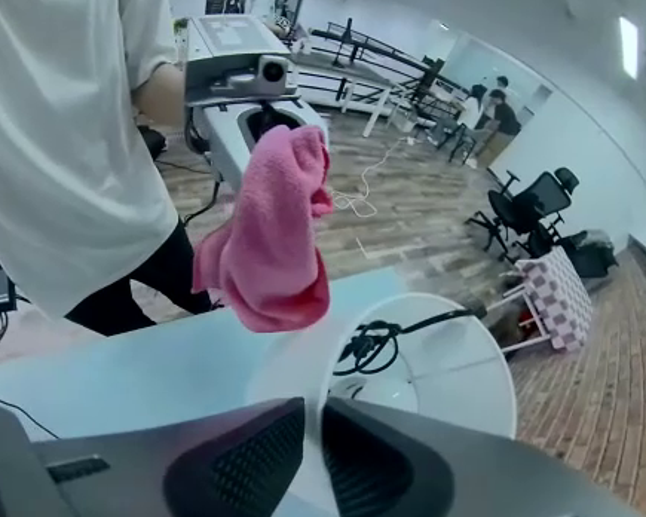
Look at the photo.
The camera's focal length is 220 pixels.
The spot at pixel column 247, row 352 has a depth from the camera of thirty-nine centimetres.
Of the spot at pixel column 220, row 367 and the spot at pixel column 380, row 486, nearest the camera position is the spot at pixel column 380, row 486.
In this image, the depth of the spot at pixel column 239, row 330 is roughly forty-one centimetres.
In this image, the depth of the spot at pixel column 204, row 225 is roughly one hundred forty-one centimetres.
